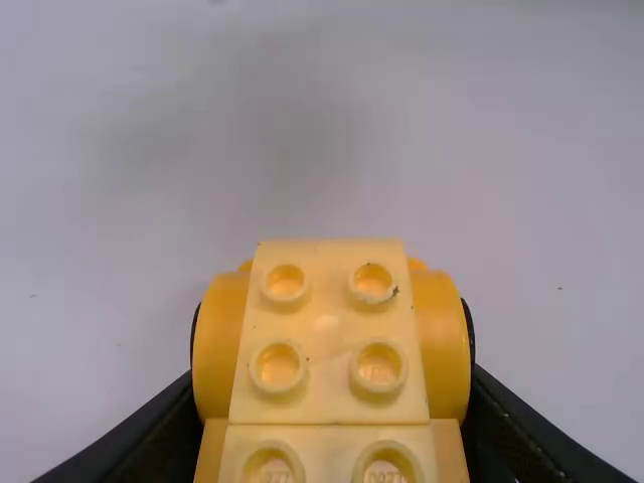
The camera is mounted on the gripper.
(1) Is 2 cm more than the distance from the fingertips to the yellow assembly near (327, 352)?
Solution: No
